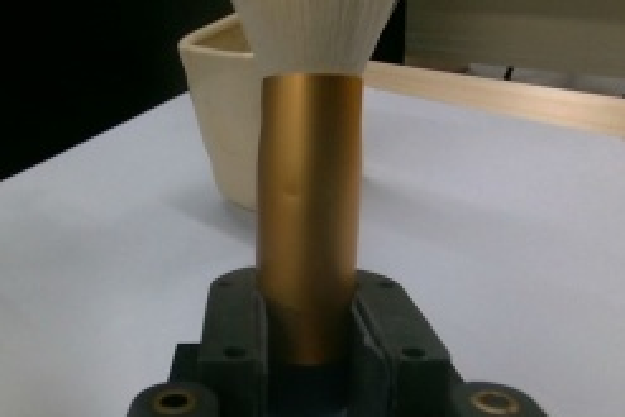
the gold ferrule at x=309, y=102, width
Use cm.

1.4 centimeters.

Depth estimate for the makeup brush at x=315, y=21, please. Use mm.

70 millimeters.

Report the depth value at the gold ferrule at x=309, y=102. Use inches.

2.8 inches.

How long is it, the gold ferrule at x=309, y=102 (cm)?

4.0 centimeters.

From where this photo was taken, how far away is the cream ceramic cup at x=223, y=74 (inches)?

11.6 inches.

